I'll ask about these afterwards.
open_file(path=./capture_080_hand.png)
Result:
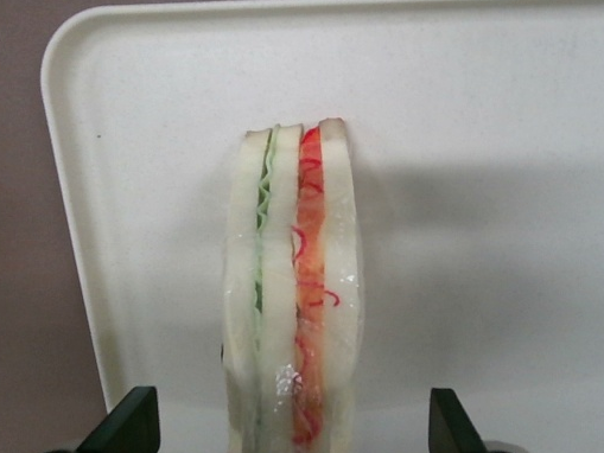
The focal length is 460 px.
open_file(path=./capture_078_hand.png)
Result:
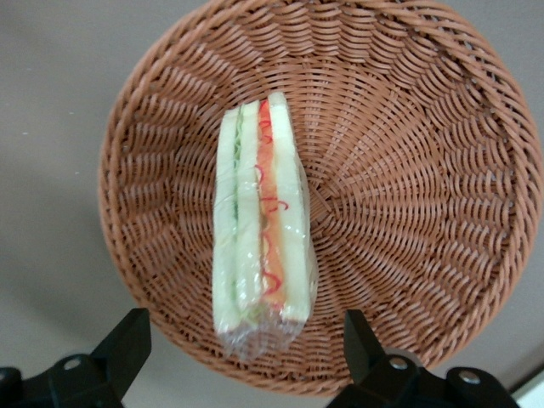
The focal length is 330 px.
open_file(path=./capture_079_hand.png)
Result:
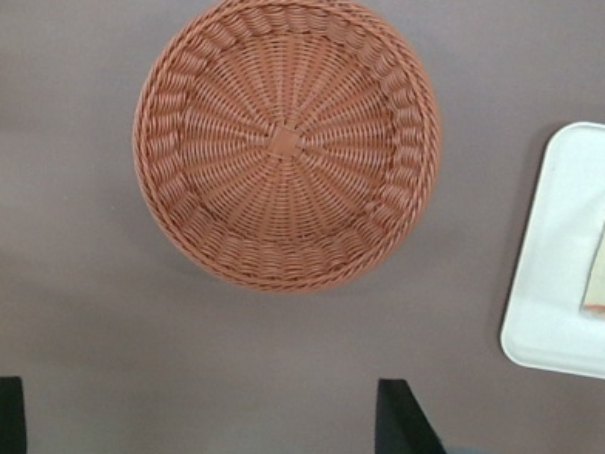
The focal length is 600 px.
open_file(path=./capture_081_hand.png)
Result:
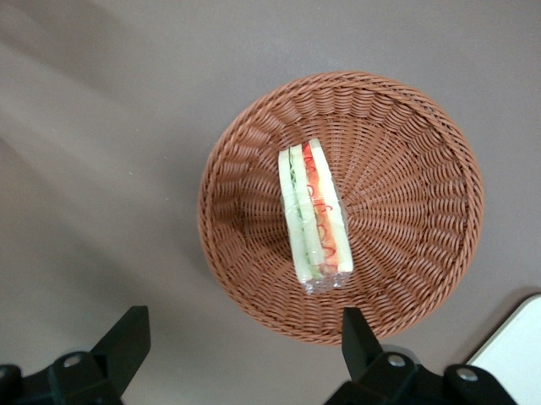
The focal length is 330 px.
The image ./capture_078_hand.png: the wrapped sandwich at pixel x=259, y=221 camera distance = 0.18 m
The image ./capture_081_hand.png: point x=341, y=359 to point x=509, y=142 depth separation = 0.07 m
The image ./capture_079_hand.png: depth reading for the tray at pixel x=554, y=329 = 0.68 m
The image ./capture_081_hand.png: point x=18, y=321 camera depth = 0.45 m
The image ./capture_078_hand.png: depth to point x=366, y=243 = 0.26 m
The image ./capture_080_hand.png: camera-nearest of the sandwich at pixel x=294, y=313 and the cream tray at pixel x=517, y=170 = the sandwich
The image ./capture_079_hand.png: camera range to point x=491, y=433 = 0.71 m
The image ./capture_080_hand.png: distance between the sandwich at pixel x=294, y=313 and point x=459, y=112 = 0.12 m
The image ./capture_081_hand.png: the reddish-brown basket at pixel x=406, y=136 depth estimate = 0.36 m
